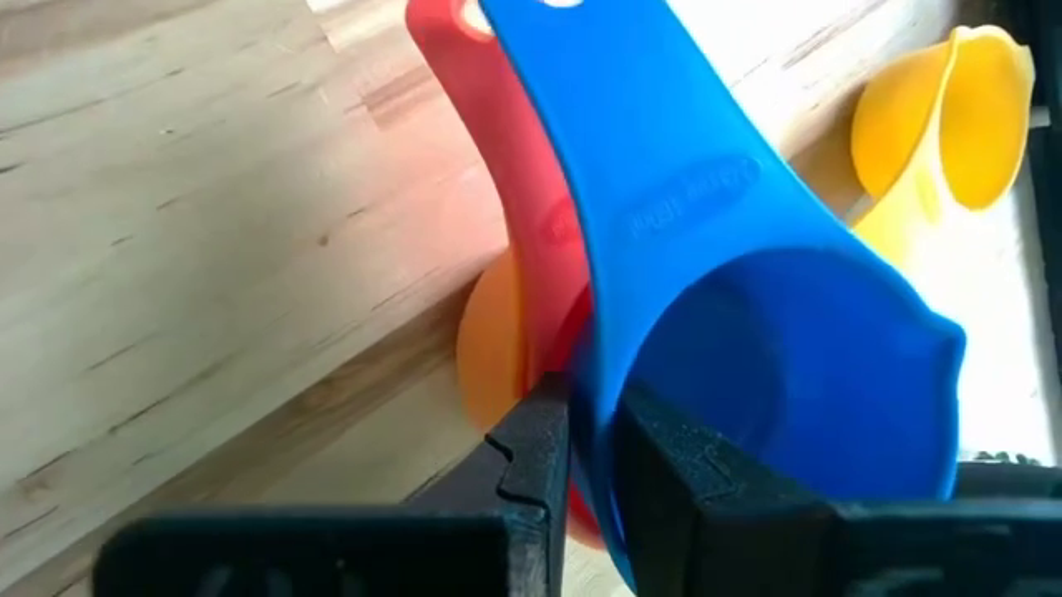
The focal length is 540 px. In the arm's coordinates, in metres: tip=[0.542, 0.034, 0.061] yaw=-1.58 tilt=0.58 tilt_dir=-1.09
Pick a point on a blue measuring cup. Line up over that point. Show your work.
Blue measuring cup: at (729, 332)
Where the gripper would land: (493, 351)
Offset right in the image ~ 0.032 m
Offset up in the image ~ 0.010 m
Image right, in the arm's axes = (cos(yaw), sin(yaw)) = (cos(-1.58), sin(-1.58)) = (-0.009, -1.000)
Image up, in the arm's axes = (-sin(yaw), cos(yaw)) = (1.000, -0.009)
Move = offset right * image right + offset up * image up = 0.032 * (-0.009, -1.000) + 0.010 * (1.000, -0.009) = (0.010, -0.032) m
New position = tip + move = (0.542, 0.034) + (0.010, -0.032) = (0.552, 0.002) m
Length of the move = sqrt(0.010**2 + (-0.032)**2) = 0.034 m
Already lined up (within 0.02 m)? 0.034 >= 0.02, so no
